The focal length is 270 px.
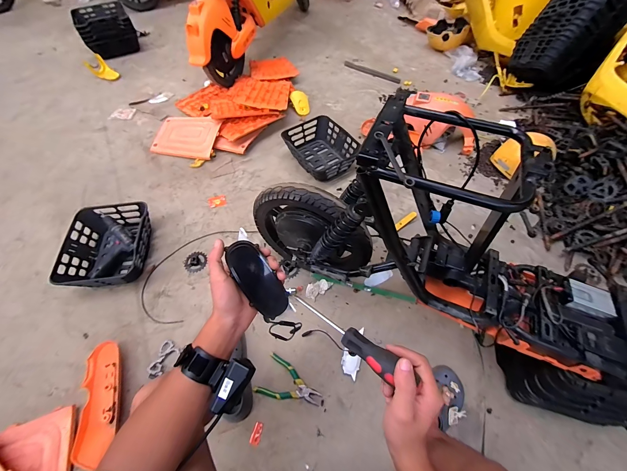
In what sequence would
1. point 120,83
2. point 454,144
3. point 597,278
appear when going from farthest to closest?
point 120,83, point 454,144, point 597,278

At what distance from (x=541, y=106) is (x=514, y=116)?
15.0 centimetres

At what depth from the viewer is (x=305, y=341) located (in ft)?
2.888

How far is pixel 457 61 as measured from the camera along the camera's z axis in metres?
1.719

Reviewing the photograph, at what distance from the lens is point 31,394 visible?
32.06 inches

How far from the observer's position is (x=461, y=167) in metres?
1.283

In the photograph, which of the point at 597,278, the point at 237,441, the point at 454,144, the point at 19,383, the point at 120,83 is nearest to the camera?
the point at 237,441

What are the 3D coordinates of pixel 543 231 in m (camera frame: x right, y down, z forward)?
(0.921, -0.017, 1.087)

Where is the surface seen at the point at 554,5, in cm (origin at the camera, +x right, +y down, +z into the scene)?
(125.6, -119.8, 141.6)

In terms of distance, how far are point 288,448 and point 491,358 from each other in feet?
2.191

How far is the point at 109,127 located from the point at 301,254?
56.81 inches

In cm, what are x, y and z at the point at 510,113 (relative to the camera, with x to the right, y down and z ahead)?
(111.6, -69.1, 153.5)

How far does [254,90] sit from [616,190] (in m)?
1.681

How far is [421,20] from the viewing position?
1996mm

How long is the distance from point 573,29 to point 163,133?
2.080 meters

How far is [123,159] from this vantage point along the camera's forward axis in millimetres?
1353

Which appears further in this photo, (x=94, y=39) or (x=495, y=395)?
(x=94, y=39)

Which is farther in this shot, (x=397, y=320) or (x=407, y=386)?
(x=397, y=320)

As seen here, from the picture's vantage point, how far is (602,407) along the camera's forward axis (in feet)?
2.158

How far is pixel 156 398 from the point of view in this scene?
1.140 feet

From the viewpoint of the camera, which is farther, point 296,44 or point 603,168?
point 296,44

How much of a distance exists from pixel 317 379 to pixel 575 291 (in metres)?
0.720

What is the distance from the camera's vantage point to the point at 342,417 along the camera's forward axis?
30.47 inches
